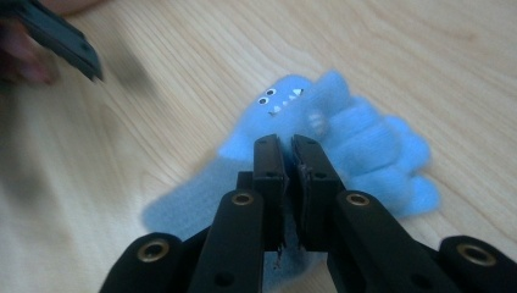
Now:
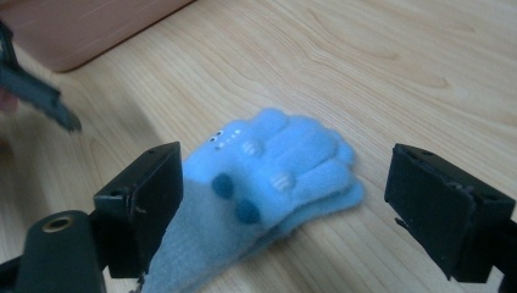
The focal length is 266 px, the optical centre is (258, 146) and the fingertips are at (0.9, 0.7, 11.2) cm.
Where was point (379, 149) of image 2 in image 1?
[454, 147]
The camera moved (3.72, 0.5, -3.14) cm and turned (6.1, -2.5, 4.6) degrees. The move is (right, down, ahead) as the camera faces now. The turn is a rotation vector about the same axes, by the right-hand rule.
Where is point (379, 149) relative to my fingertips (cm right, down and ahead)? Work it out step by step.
Match in image 1: (454, 147)
Lens distortion: small
Corrected for the turn = (454, 147) rotated by (-6.1, 2.5, -4.6) degrees = (474, 159)
Disparity in x = 474 - 379 = 95 px
Pixels from centre = 474 - 258 = 216 px
Depth = (focal length · move right - pixels from centre · move ahead) / disparity = (266 · 3.72 - 216 · (-3.14)) / 95 = (989.52 - (-678.24)) / 95 = 1667.76 / 95 = 17.6 cm
Right of the camera = (x - centre x) · depth / focal length = (379 - 258) · 17.6 / 266 = 8.0 cm
Down from the camera = (y - centre y) · depth / focal length = (149 - 146) · 17.6 / 266 = 0.2 cm
Offset = (right, down, depth) - fingertips = (8.0, 0.2, 17.6) - (0.9, 0.7, 11.2) = (7.1, -0.5, 6.4) cm
Between the fingers? no
